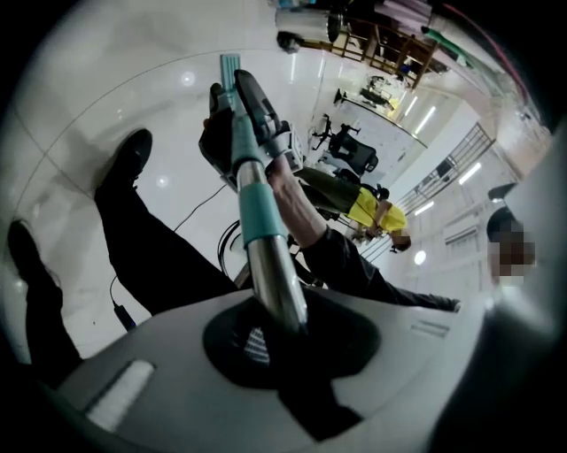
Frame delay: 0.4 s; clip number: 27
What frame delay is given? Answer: 0.4 s
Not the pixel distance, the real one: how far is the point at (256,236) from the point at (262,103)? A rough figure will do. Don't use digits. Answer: Eighteen centimetres
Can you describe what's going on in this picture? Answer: A gloved hand grips a teal and silver pole in a strongly curved, wide-angle view of a room with a shiny, pale floor. Someone's dark-clad legs and shoes are visible on the left, and a person in a yellow top stands further back on the right. An office chair, wooden furniture and assorted items fill the background.
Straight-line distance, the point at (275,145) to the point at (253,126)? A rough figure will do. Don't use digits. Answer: Four centimetres
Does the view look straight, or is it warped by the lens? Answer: Strongly warped, like a fisheye view
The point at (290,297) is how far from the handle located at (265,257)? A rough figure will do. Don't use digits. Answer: Three centimetres
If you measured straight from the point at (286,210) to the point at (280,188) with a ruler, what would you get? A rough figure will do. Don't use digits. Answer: Three centimetres
